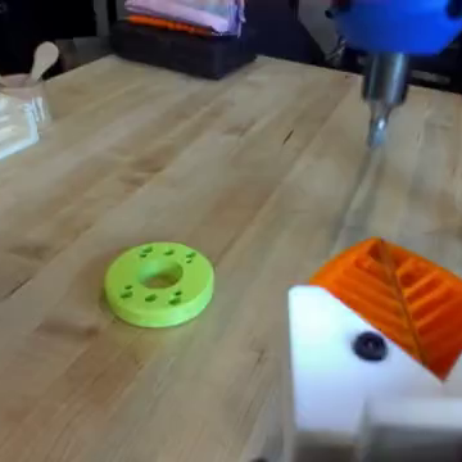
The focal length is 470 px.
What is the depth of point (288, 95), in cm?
81.8
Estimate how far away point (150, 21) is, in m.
0.87
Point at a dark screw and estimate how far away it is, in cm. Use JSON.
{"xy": [368, 342], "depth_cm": 11.7}
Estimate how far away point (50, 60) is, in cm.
62.1
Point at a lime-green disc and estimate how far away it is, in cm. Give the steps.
Position in the image: (161, 275)
Opposite edges: (104, 284), (212, 284)
Apparent size = 212 − 104 = 108 px
Actual size ≈ 8.7 cm
Depth = focal length × actual size ÷ apparent size = 470 × 8.7 ÷ 108 = 37.9 cm
